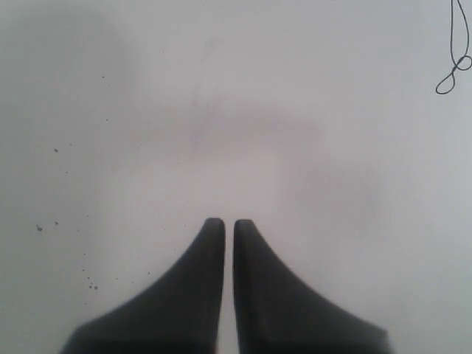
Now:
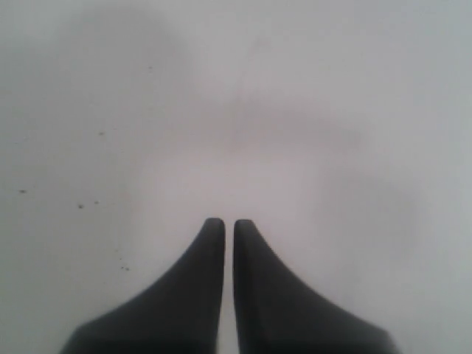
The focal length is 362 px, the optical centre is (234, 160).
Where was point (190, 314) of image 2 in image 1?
on the gripper
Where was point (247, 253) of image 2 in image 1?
on the gripper
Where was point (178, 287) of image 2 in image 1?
on the gripper
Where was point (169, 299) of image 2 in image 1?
on the gripper
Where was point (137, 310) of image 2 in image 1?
on the gripper
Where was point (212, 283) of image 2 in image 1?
on the gripper
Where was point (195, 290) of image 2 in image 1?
on the gripper
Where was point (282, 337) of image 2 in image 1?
on the gripper
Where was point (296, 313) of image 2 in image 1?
on the gripper
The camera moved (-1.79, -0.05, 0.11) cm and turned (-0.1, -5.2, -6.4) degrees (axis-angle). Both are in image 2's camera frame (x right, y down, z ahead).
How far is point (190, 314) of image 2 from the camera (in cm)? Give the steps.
In image 1: it moves with the camera, so can't triangulate
Depth by eye ≈ 6.3 cm
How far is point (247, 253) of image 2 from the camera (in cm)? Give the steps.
In image 1: it moves with the camera, so can't triangulate
Depth by eye ≈ 9.2 cm
